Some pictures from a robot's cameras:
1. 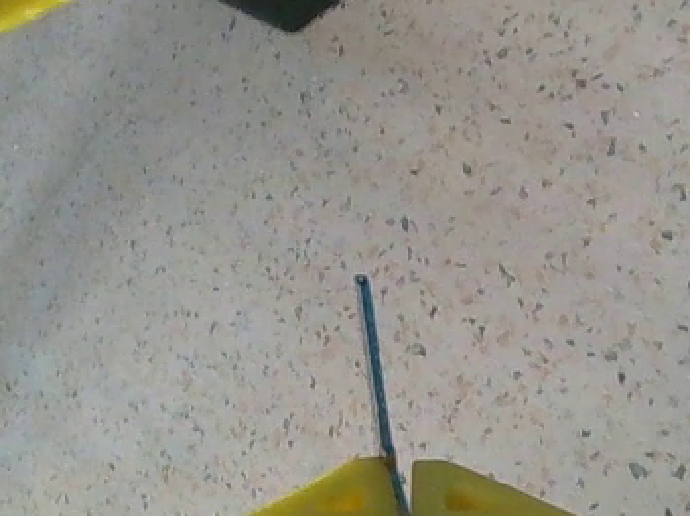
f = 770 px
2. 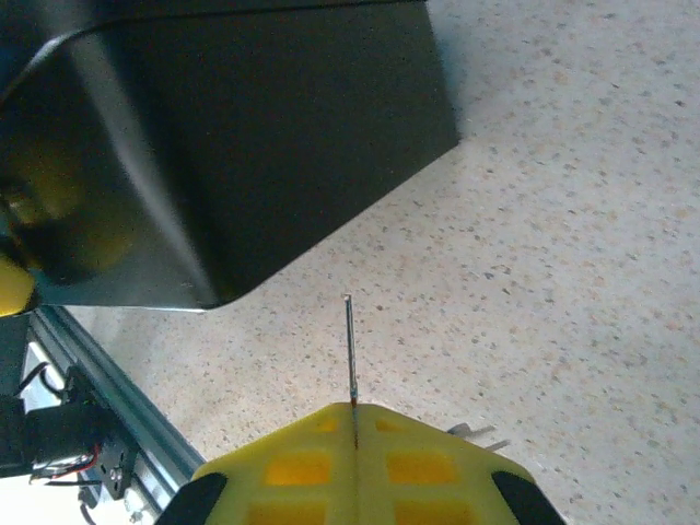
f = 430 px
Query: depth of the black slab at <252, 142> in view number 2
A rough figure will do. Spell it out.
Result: twelve centimetres
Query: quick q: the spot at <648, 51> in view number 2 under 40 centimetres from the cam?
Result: yes
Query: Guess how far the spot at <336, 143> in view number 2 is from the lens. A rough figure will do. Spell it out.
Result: fifteen centimetres
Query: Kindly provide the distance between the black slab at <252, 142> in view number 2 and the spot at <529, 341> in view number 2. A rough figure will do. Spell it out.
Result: sixteen centimetres
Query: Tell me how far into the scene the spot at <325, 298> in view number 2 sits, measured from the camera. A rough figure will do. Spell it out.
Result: twenty-nine centimetres
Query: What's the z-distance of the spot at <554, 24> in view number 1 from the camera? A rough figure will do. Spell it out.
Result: twenty-one centimetres
